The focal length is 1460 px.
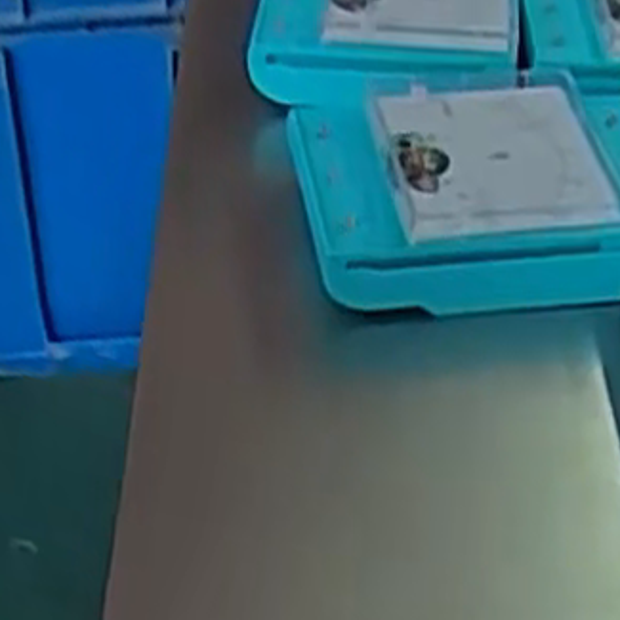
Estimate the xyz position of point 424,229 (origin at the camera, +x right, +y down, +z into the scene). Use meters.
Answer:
(0.040, -0.028, 0.514)

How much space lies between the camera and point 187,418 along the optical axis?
0.516 metres

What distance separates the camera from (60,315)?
5.409 feet

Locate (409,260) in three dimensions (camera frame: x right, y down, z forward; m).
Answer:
(0.035, -0.017, 0.512)

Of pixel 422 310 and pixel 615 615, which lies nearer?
pixel 615 615

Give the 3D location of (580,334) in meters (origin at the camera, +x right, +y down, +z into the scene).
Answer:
(0.101, 0.009, 0.541)

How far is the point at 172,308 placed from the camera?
549 millimetres

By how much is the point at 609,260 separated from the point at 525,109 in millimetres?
77

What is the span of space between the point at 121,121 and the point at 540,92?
983mm

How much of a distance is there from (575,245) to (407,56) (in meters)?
0.136

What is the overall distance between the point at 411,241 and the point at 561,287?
63 mm

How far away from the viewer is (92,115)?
1514 millimetres

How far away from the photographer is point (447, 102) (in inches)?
22.98

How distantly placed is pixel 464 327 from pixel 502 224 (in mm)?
41

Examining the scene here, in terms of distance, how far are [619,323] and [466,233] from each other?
0.074m

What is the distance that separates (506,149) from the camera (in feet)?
1.805

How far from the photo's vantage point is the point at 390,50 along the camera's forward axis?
2.026 ft

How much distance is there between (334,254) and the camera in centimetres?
51.7

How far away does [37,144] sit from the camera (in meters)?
1.547
